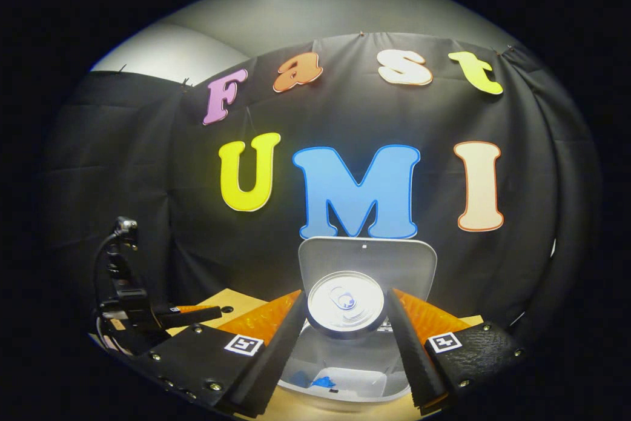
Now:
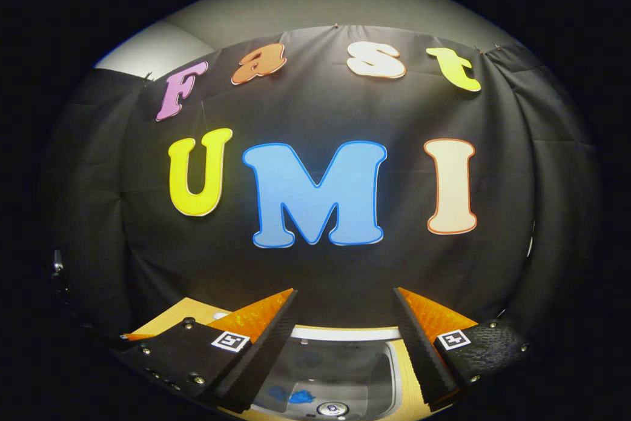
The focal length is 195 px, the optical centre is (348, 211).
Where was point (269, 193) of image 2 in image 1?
[316, 191]
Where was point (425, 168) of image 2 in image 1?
[455, 169]
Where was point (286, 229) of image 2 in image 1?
[330, 223]
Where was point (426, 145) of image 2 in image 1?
[456, 147]
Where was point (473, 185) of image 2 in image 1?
[500, 184]
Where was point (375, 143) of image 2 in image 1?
[409, 146]
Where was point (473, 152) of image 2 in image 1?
[499, 153]
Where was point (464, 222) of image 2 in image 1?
[492, 220]
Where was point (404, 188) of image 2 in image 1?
[436, 187]
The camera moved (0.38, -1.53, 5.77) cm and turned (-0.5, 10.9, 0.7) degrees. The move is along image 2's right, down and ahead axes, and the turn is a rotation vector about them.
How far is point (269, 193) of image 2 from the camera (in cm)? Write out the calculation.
Same point in image 1: (316, 191)
Lens distortion: small
With the camera's turn undone = (316, 191) rotated by (0.5, -10.9, -0.7) degrees = (276, 189)
Shift in x = 276 − 269 = 7 px, too small to triangulate
Depth ≈ 43.1 cm
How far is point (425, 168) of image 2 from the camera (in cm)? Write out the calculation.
Same point in image 1: (455, 169)
Lens distortion: too large to triangulate
Depth ≈ 47.2 cm
